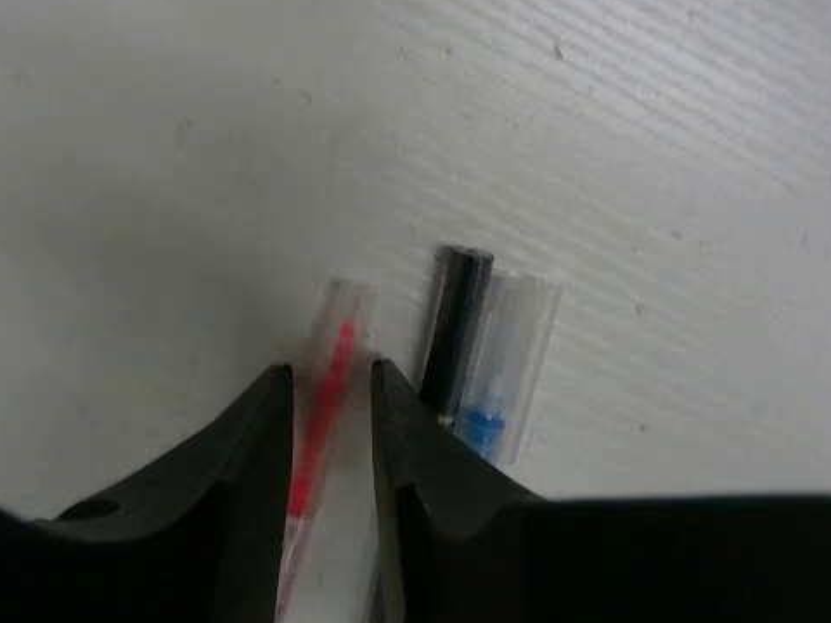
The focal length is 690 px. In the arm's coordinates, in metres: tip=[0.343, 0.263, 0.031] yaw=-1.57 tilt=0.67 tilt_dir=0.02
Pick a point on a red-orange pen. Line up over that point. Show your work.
Red-orange pen: at (336, 334)
Going straight down, the gripper lands at: (332, 372)
Gap right in the picture: about 0.001 m
Gap up in the picture: about 0.009 m
Picture right, in the arm's axes = (cos(yaw), sin(yaw)) = (cos(-1.57), sin(-1.57)) = (0.001, -1.000)
Picture up, in the arm's axes = (-sin(yaw), cos(yaw)) = (1.000, 0.001)
Move = gap right * picture right + gap up * picture up = 0.001 * (0.001, -1.000) + 0.009 * (1.000, 0.001) = (0.009, -0.001) m
Goal = tip + move = (0.343, 0.263) + (0.009, -0.001) = (0.352, 0.262) m
Length of the move = sqrt(0.009^2 + (-0.001)^2) = 0.009 m
Already lined up (within 0.02 m)? 0.009 < 0.02, so yes
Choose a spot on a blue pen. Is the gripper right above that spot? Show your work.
Blue pen: at (511, 360)
Going straight down, the gripper lands at: (332, 372)
Gap right in the picture: about 0.038 m
Gap up in the picture: about 0.004 m
Picture right, in the arm's axes = (cos(yaw), sin(yaw)) = (cos(-1.57), sin(-1.57)) = (0.001, -1.000)
Picture up, in the arm's axes = (-sin(yaw), cos(yaw)) = (1.000, 0.001)
Move = gap right * picture right + gap up * picture up = 0.038 * (0.001, -1.000) + 0.004 * (1.000, 0.001) = (0.004, -0.038) m
Goal = tip + move = (0.343, 0.263) + (0.004, -0.038) = (0.347, 0.225) m
Length of the move = sqrt(0.004^2 + (-0.038)^2) = 0.038 m
Lined up (within 0.02 m)? 0.038 >= 0.02, so no
